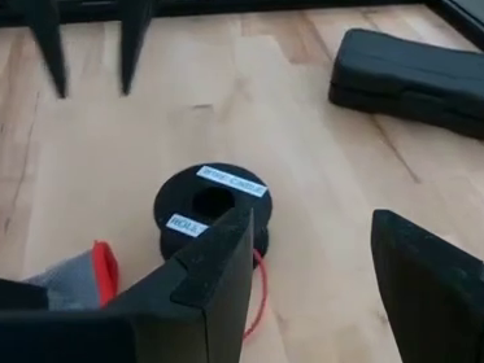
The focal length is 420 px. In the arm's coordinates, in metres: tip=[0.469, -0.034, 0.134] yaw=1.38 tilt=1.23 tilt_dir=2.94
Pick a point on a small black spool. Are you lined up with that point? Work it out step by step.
Small black spool: pixel (200, 193)
Spot straight below the gripper: below the picture
Offset right in the picture: about -0.051 m
Offset up in the picture: about 0.103 m
Picture right, in the arm's axes = (cos(yaw), sin(yaw)) = (cos(1.38), sin(1.38)) = (0.190, 0.982)
Picture up, in the arm's axes = (-sin(yaw), cos(yaw)) = (-0.982, 0.190)
Move = offset right * picture right + offset up * picture up = -0.051 * (0.190, 0.982) + 0.103 * (-0.982, 0.190) = (-0.111, -0.031) m
New position = tip + move = (0.469, -0.034) + (-0.111, -0.031) = (0.358, -0.065) m
Length of the move = sqrt((-0.111)^2 + (-0.031)^2) = 0.115 m
Lined up (within 0.02 m)? 0.115 >= 0.02, so no
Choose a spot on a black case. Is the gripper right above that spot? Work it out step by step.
Black case: pixel (445, 87)
Spot straight below the gripper: below the picture
Offset right in the picture: about 0.131 m
Offset up in the picture: about 0.224 m
Picture right, in the arm's axes = (cos(yaw), sin(yaw)) = (cos(1.38), sin(1.38)) = (0.190, 0.982)
Picture up, in the arm's axes = (-sin(yaw), cos(yaw)) = (-0.982, 0.190)
Move = offset right * picture right + offset up * picture up = 0.131 * (0.190, 0.982) + 0.224 * (-0.982, 0.190) = (-0.195, 0.171) m
New position = tip + move = (0.469, -0.034) + (-0.195, 0.171) = (0.274, 0.137) m
Length of the move = sqrt((-0.195)^2 + 0.171^2) = 0.259 m
Lined up (within 0.02 m)? 0.259 >= 0.02, so no
